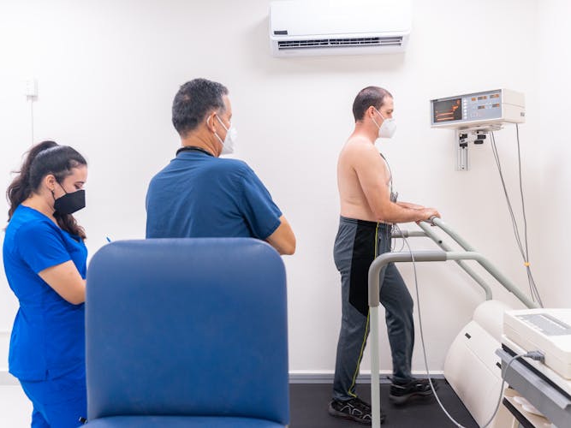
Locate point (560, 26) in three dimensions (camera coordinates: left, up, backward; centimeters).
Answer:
(-145, 99, -252)

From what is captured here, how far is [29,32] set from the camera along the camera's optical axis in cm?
293

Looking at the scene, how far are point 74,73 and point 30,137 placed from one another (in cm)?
50

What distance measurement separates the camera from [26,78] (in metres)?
2.94

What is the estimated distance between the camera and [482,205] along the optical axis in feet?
9.50

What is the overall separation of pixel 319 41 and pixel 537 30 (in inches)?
50.4

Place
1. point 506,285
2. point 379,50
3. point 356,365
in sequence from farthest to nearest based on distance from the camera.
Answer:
point 379,50 → point 356,365 → point 506,285

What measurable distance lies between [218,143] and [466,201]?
1931 mm

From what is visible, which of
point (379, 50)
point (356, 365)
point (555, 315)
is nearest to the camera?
point (555, 315)

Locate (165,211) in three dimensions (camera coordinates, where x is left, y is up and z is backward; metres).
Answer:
(0.35, 0.01, -1.38)

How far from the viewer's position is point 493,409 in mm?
2058

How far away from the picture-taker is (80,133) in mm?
2962

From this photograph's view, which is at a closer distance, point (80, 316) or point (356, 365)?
point (80, 316)

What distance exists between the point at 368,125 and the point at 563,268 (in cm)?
130

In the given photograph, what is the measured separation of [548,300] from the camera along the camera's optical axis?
109 inches

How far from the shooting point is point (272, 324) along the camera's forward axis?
3.30ft

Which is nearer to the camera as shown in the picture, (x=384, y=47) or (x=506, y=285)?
(x=506, y=285)

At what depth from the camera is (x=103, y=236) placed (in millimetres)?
2991

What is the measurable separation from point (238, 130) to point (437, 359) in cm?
189

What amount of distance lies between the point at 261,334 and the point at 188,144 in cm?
70

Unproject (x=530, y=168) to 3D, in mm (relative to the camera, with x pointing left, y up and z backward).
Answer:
(-1468, 275, -2858)

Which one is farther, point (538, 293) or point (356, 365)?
point (538, 293)

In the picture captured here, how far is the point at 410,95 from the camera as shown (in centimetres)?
288
